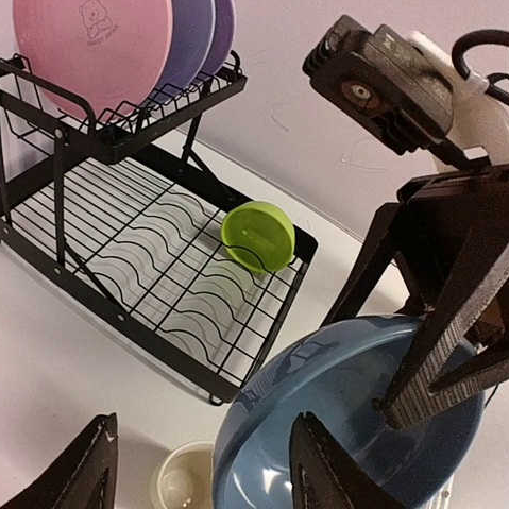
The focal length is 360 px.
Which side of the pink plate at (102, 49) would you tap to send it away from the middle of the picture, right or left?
right
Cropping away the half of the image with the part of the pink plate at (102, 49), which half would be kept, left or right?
right
